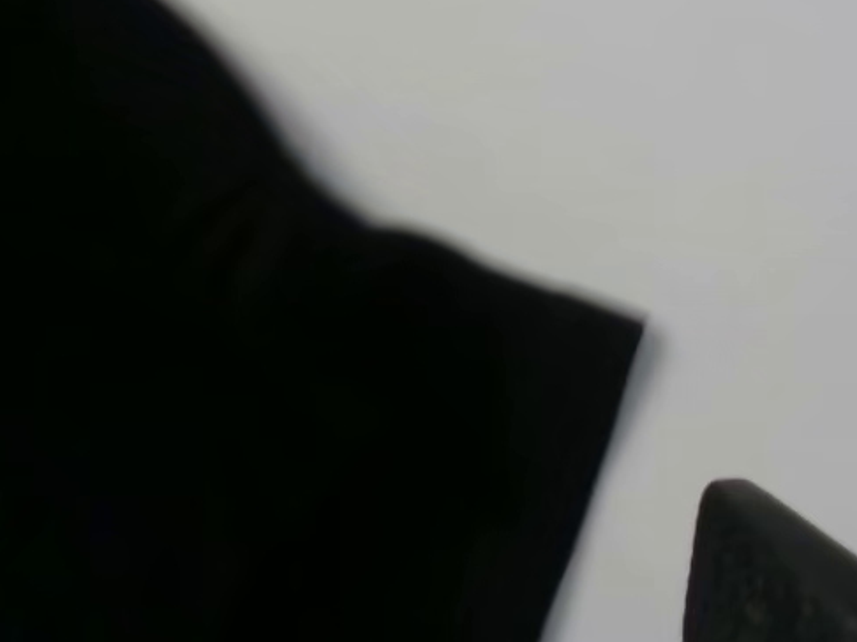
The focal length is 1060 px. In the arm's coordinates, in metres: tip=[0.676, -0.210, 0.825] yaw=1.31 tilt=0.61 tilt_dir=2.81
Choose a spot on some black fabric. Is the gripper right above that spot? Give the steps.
Black fabric: pixel (293, 434)
Going straight down, the gripper lands at: (307, 502)
Gap right in the picture ≈ -0.003 m
Gap up in the picture ≈ 0.015 m
Picture right, in the arm's axes = (cos(yaw), sin(yaw)) = (cos(1.31), sin(1.31)) = (0.258, 0.966)
Picture up, in the arm's axes = (-sin(yaw), cos(yaw)) = (-0.966, 0.258)
Move = gap right * picture right + gap up * picture up = -0.003 * (0.258, 0.966) + 0.015 * (-0.966, 0.258) = (-0.015, 0.001) m
Target = tip + move = (0.676, -0.210) + (-0.015, 0.001) = (0.661, -0.209) m
Length of the move = sqrt((-0.015)^2 + 0.001^2) = 0.015 m
Lined up (within 0.02 m)? 0.015 < 0.02, so yes
